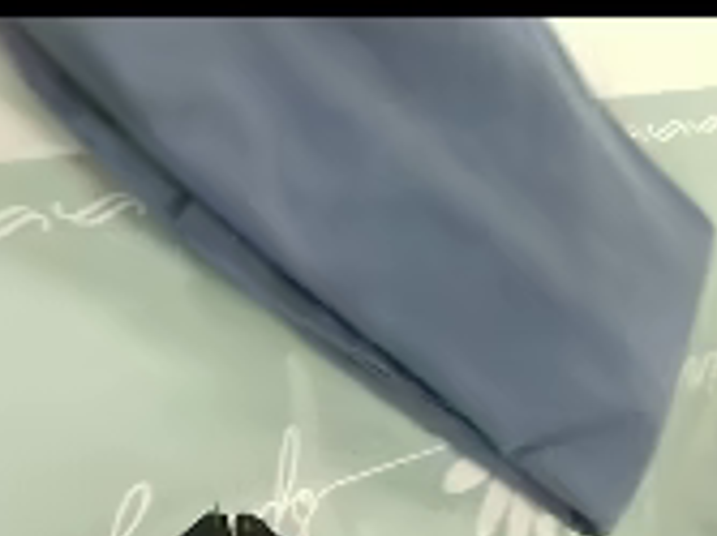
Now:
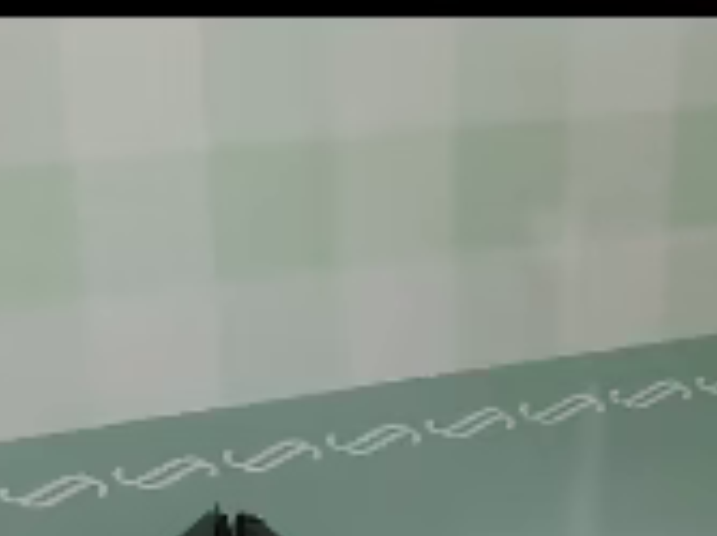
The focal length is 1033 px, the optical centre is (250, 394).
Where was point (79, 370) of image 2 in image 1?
out of view
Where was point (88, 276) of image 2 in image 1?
out of view
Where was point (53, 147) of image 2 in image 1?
out of view
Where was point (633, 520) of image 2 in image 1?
[360, 301]
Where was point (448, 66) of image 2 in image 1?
out of view
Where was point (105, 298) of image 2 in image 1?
out of view
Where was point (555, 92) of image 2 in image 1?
out of view
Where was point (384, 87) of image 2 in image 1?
out of view
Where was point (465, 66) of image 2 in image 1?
out of view
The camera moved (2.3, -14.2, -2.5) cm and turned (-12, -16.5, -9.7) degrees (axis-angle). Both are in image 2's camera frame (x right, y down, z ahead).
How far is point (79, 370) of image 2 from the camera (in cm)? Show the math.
Same point in image 1: out of view, so can't triangulate
Estimated depth: about 30.3 cm
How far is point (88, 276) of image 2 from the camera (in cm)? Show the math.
Same point in image 1: out of view, so can't triangulate
Estimated depth: about 29.6 cm
